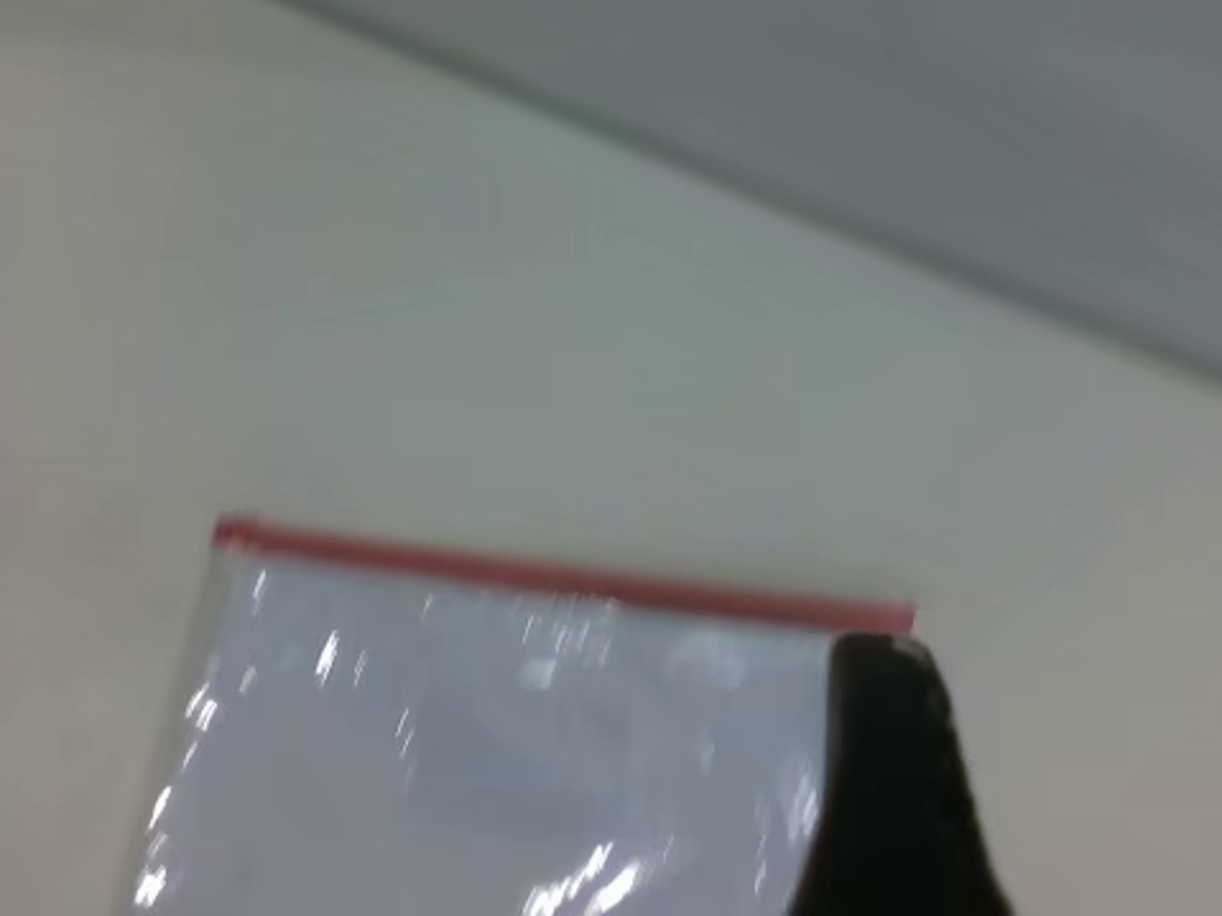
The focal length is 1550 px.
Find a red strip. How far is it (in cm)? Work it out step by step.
Location: (238, 531)
Endpoints: (215, 532), (910, 623)
Span in the image = √((910 - 215)² + (623 - 532)²) = 701 px
Real span ≈ 31.6 cm
Distance from the camera = focal length · real span / span in the image = 1550 · 31.6 / 701 = 69.9 cm
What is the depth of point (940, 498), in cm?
70.3
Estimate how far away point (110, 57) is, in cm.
85.0
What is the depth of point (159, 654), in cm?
69.0
